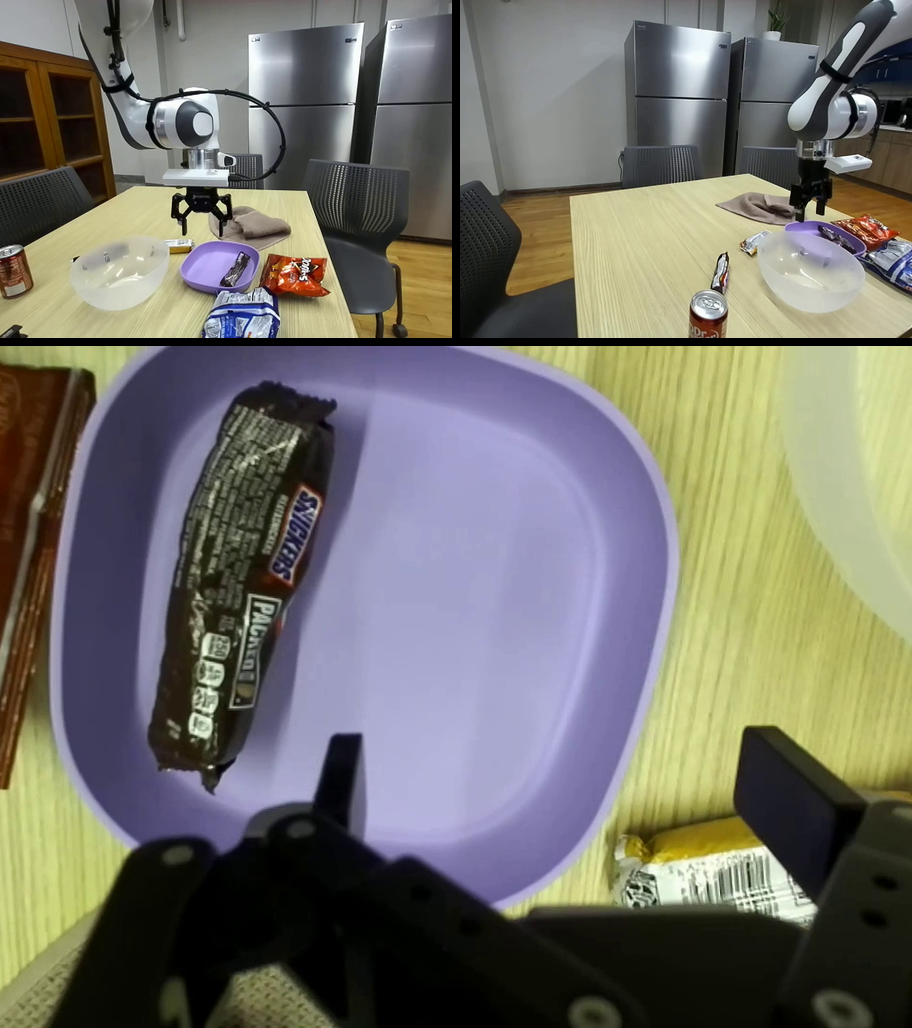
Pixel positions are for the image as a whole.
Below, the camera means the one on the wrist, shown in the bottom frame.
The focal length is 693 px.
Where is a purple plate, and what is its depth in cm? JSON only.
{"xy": [434, 611], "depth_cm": 24.0}
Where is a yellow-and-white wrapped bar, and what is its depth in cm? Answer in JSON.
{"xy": [719, 861], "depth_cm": 24.0}
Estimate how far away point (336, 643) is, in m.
0.24
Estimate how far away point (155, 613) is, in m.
0.24
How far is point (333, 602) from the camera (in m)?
0.24
